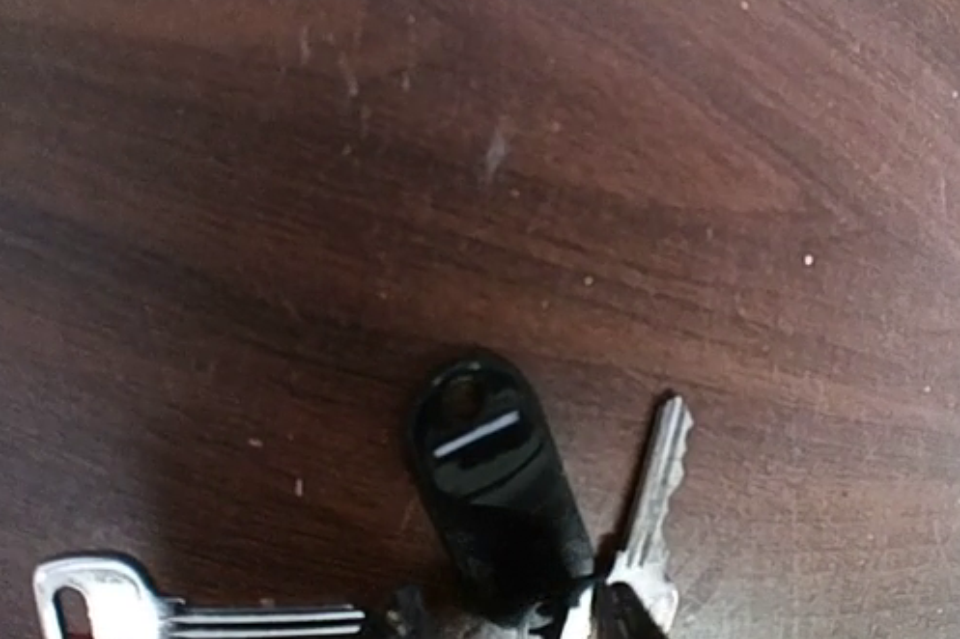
**Question:** Which way, leftward or rightward in the camera's view, must the silver key located at (134, 622) be slid to knock into the dark-tagged key located at (485, 464)?
**Answer:** rightward

**Question:** Using the usual image convention with the origin at the top-left corner, which has a smaller row index: the silver key located at (134, 622) or the dark-tagged key located at (485, 464)?
**Answer:** the dark-tagged key

**Question:** Pulling the silver key located at (134, 622) toward the side edge of the photo it's farthest from: right or left?
**Answer:** right

